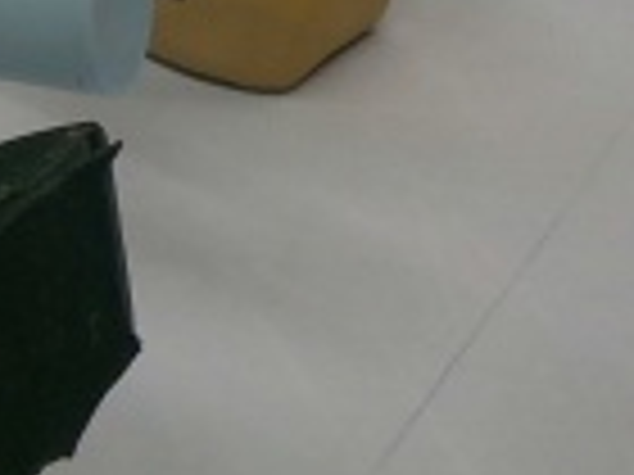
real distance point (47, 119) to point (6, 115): 9 millimeters
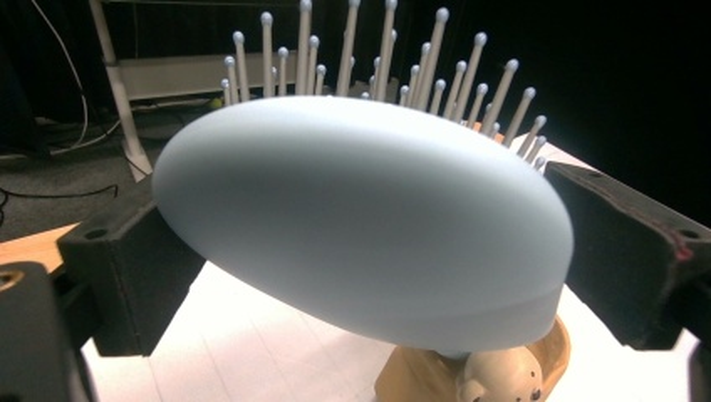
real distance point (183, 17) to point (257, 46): 295 millimeters
